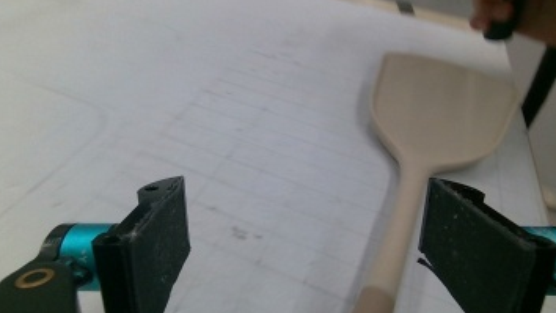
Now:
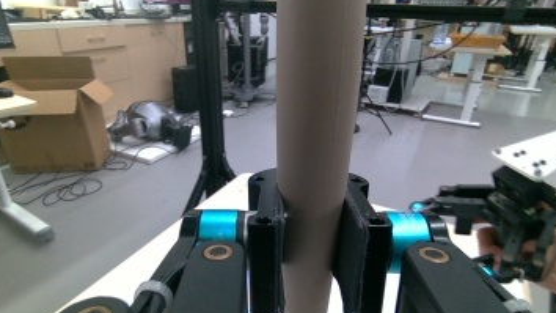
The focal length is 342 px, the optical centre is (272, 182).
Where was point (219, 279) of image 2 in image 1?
on the gripper
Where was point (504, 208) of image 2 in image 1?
out of view
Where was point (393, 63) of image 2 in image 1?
out of view
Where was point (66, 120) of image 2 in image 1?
out of view
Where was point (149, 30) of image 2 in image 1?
out of view
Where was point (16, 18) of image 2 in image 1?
out of view
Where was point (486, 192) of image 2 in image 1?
moved
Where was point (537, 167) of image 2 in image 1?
out of view
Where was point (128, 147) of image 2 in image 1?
out of view
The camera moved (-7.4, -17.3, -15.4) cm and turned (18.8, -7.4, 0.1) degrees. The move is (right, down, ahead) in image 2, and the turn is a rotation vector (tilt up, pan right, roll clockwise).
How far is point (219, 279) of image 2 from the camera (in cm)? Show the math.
Match in image 1: it moves with the camera, so can't triangulate
Estimated depth ≈ 6.3 cm
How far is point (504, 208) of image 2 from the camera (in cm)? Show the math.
Match in image 1: out of view, so can't triangulate
Estimated depth ≈ 33.9 cm
